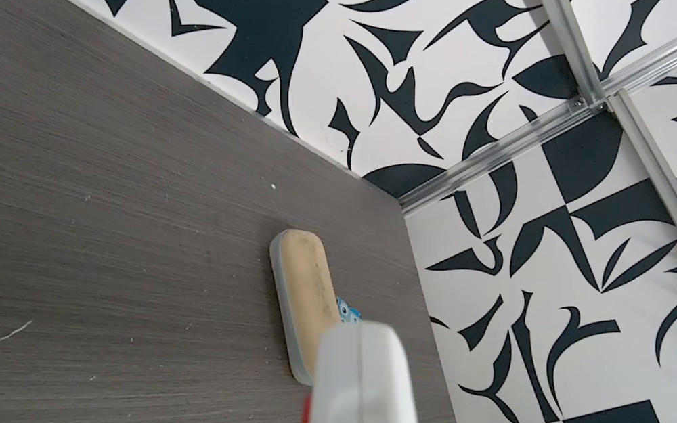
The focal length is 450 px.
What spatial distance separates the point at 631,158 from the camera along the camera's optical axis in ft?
2.553

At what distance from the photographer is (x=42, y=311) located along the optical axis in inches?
13.46

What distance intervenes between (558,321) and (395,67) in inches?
19.49

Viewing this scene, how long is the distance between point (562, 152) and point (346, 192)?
0.421 m

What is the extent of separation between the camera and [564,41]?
687 millimetres

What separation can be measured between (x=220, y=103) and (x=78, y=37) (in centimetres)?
18.2

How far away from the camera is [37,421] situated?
30.9cm

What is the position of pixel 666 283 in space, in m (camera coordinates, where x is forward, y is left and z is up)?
(0.696, -0.518, -0.108)

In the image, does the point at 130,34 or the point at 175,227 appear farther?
the point at 130,34

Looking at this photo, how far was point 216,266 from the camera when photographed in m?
0.494

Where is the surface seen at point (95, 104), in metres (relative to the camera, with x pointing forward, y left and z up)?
(0.462, 0.239, 0.098)

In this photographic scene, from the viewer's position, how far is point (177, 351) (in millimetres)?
414

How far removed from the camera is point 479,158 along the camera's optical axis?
0.940m

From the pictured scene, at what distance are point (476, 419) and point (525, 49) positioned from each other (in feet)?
2.006

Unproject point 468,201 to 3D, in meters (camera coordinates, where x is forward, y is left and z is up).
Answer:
(0.953, -0.276, 0.019)

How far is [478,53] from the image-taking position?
2.361ft

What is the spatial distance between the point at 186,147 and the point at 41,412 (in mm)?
300

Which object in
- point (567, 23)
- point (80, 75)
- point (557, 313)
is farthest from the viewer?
point (557, 313)

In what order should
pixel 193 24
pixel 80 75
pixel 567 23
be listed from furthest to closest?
pixel 567 23
pixel 193 24
pixel 80 75

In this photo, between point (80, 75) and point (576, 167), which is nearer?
point (80, 75)

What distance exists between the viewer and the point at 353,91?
73.6 centimetres

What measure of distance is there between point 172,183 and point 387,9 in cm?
35.7

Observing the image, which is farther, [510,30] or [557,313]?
[557,313]
